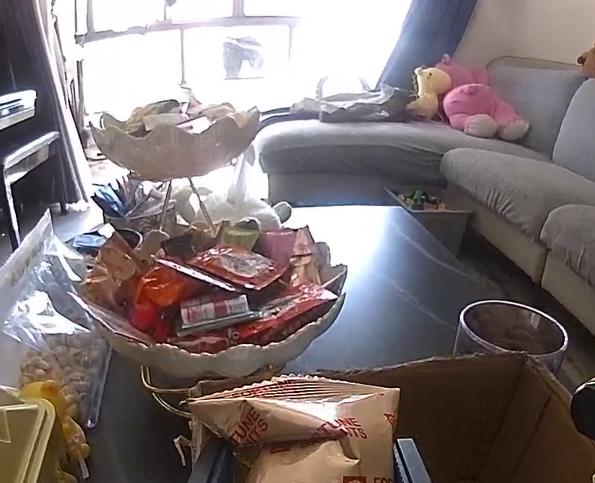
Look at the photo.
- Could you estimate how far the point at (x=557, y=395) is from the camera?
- 26.1 cm
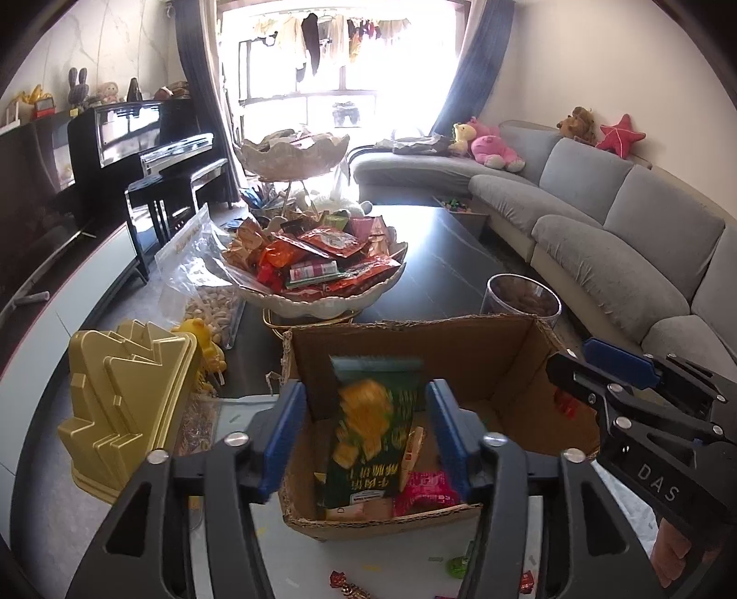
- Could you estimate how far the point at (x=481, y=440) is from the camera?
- 7.4 cm
